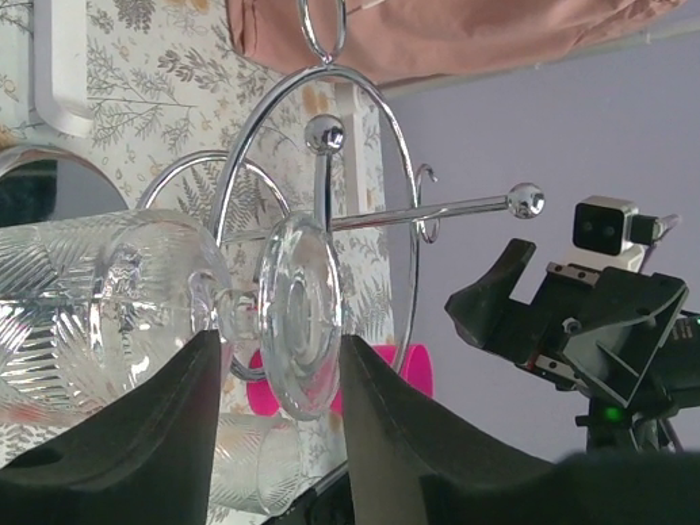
The depth of point (557, 122) exceeds that of point (308, 472) by 251 mm.
From where the picture was taken, point (205, 451) is about 111 mm away.
The camera's distance to point (352, 325) is greater than its distance to point (122, 54) by 370 mm.
The distance between the lens and point (448, 196) is 997 mm.
